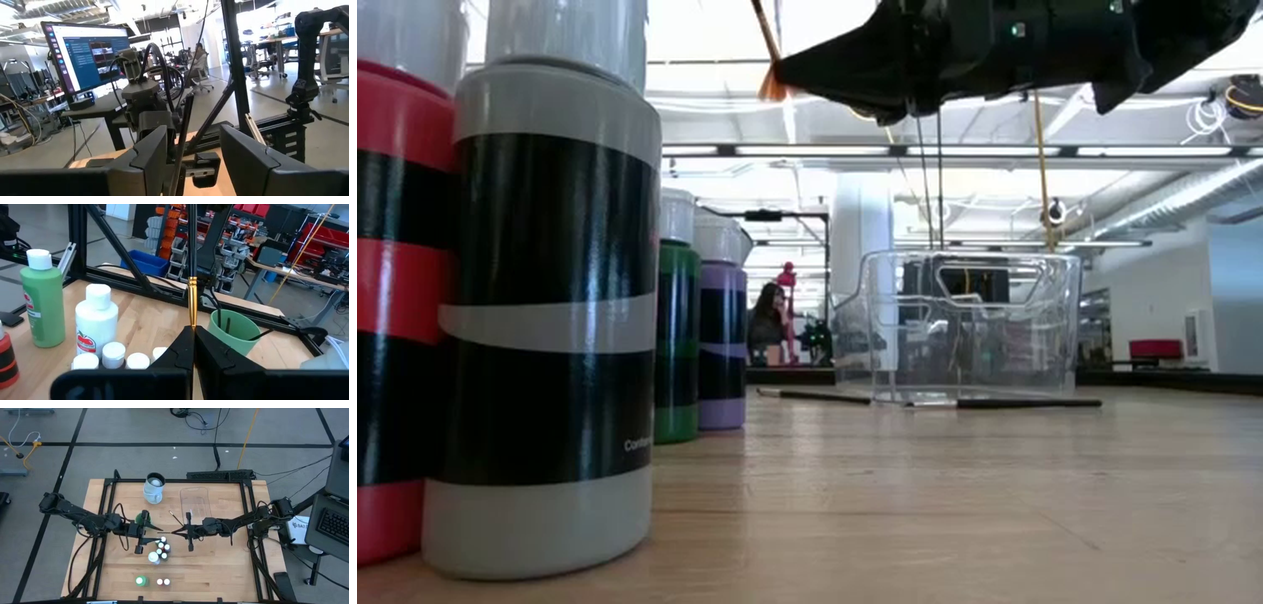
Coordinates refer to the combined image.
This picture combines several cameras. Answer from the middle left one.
Query: I want to know how far the green bottle at (42, 302) is from the camera.
Result: 26.2 centimeters
Query: Before I go further, how long is the green bottle at (42, 302)?
Result: 16.4 centimeters
